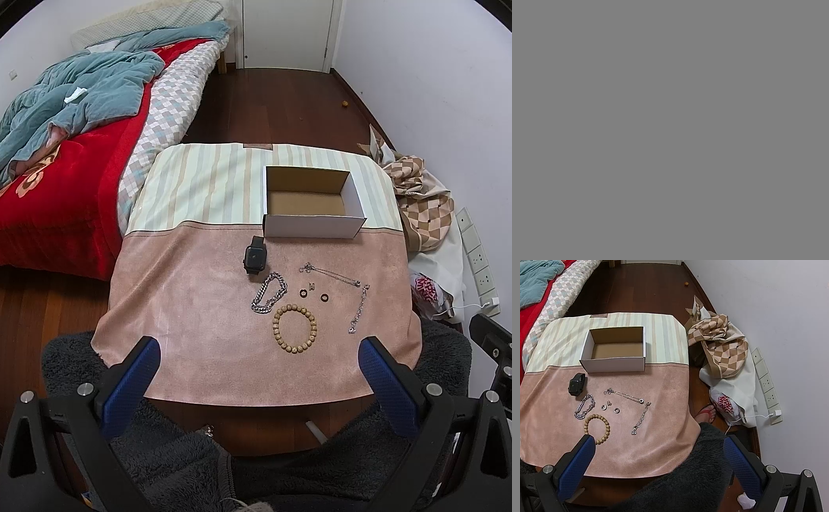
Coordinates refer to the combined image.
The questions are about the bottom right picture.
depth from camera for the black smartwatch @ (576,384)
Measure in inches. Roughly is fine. Measured from the camera, the black smartwatch @ (576,384) is 14 inches away.
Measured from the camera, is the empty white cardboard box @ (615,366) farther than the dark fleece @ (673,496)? Yes
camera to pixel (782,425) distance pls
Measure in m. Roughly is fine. Along the camera's viewing axis, pixel (782,425) is 0.63 meters out.
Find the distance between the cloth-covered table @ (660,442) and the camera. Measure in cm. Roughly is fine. The cloth-covered table @ (660,442) has a depth from the camera of 36 centimeters.
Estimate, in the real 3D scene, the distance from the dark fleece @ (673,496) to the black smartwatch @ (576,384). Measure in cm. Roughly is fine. Measured point to point, the dark fleece @ (673,496) and the black smartwatch @ (576,384) are 36 centimeters apart.
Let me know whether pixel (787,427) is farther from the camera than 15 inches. Yes
